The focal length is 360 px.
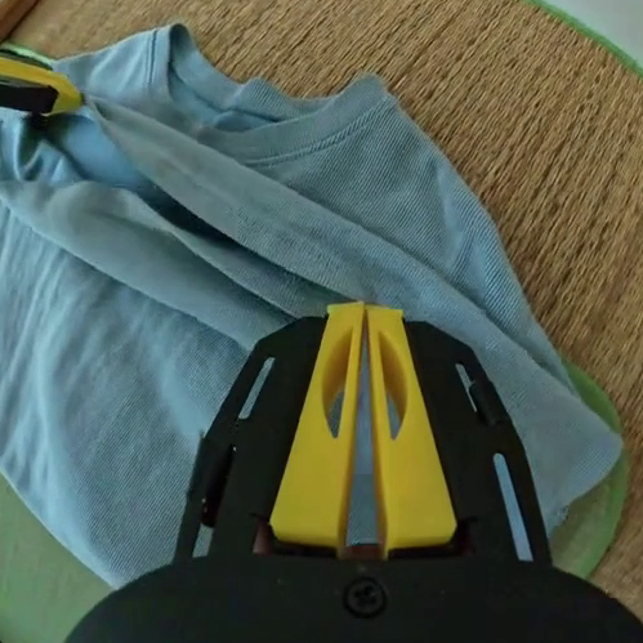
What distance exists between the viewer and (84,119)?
0.243 meters

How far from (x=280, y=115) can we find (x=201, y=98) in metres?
0.074

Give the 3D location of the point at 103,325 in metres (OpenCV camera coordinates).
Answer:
(-0.146, 0.002, 0.221)

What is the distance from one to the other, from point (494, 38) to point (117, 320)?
333mm

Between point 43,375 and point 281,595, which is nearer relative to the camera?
point 281,595

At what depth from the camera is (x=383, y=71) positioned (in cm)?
21.6

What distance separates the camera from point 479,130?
20.2 cm

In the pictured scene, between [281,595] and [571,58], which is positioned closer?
[281,595]

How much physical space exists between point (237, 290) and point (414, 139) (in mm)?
137

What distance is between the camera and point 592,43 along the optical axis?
18.5cm

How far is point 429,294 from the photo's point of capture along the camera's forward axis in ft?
0.586

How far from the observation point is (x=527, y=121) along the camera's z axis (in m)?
0.196

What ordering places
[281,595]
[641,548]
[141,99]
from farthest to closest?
1. [141,99]
2. [641,548]
3. [281,595]

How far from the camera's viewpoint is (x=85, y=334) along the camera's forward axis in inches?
8.70

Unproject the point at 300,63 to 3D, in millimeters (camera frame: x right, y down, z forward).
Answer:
(-20, -188, 229)

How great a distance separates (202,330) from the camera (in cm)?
20.9

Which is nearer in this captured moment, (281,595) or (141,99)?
(281,595)

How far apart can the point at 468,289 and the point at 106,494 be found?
9.73 inches

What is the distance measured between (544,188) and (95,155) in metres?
0.323

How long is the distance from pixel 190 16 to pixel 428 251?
0.315 meters

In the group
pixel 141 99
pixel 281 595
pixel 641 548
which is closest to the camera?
pixel 281 595

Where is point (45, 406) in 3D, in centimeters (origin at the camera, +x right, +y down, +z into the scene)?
(-19.7, 5.9, 21.4)

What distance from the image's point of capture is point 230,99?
0.751 ft
